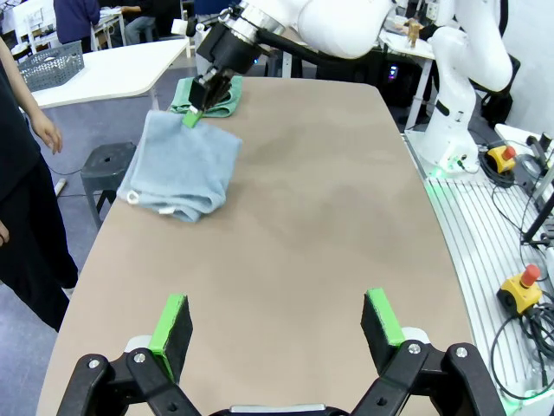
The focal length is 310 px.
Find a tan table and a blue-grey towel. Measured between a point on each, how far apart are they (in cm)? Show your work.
Tan table: at (319, 217), depth ~ 52.0 cm
Blue-grey towel: at (182, 165), depth ~ 52.5 cm
Offset in the image plane ~ 25.2 cm
Depth offset = 52.5 - 52.0 = 0.5 cm
Distance = sqrt(offset in the image plane**2 + depth offset**2) = sqrt(25.2**2 + 0.5**2) = 25.2 cm
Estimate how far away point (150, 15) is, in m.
2.951
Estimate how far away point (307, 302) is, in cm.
41.5
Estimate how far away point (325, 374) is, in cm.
34.6
